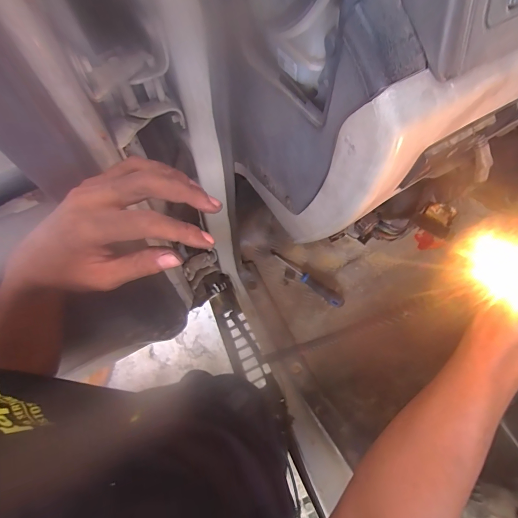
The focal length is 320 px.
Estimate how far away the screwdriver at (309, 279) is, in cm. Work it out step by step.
Edge pixels: (270, 252), (344, 303)
Actual span across the line of sight ~ 21.4 cm
Span in pixels = sqrt((344 - 270)**2 + (303 - 252)**2) = 90 px
Distance = focal length * actual span / span in pixels = 320 * 21.4 / 90 = 76.1 cm
